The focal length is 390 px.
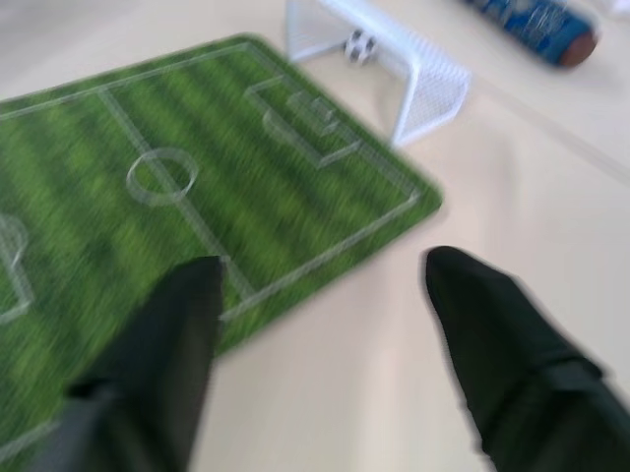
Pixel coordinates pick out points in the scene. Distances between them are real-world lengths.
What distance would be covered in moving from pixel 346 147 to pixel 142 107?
12.8 cm

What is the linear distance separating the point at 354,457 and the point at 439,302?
3.07 inches

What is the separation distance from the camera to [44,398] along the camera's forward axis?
13.5 cm

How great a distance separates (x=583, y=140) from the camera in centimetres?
25.2

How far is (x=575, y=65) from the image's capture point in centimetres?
30.4

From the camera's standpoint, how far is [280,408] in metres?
0.142

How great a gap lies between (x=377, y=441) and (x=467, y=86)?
0.238 meters

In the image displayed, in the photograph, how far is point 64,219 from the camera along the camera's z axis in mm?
183

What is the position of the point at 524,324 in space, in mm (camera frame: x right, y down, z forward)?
(37, 15, 67)

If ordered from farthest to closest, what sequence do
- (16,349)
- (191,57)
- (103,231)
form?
(191,57), (103,231), (16,349)

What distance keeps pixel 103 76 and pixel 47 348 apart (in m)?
0.185

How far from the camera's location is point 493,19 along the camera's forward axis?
0.335 meters

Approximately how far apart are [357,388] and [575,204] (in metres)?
0.166

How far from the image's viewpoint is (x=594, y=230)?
205 mm

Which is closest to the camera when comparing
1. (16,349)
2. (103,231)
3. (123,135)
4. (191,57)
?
(16,349)

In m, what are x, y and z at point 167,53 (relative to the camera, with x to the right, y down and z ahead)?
(-0.103, -0.133, 0.280)

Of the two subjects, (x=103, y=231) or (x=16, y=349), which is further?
(x=103, y=231)

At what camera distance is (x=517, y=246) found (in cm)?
19.4

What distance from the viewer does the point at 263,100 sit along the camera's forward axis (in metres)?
0.252

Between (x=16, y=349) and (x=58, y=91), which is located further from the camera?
(x=58, y=91)

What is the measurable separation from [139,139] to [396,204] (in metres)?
0.149

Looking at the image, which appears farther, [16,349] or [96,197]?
[96,197]

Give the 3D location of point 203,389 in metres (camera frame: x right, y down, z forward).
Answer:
(-0.022, 0.032, 0.081)
